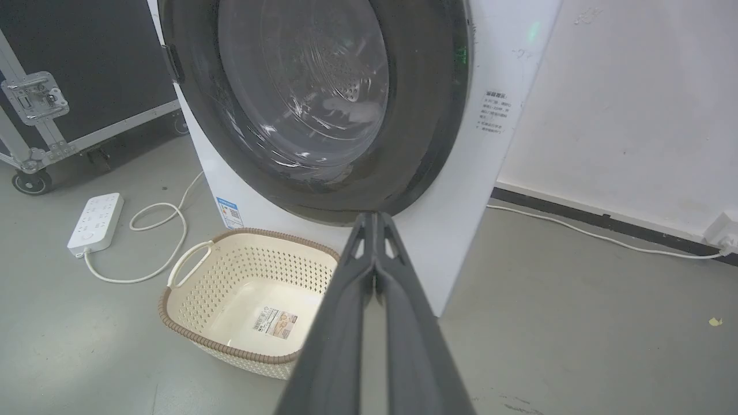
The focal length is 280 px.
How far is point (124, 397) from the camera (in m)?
0.48
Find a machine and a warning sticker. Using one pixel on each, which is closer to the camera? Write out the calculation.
Machine: pixel (352, 97), depth ≈ 42.9 cm
Warning sticker: pixel (275, 321), depth ≈ 60.2 cm
Comparison: 42.9 < 60.2
Answer: machine
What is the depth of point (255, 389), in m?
0.51
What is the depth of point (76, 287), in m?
0.65
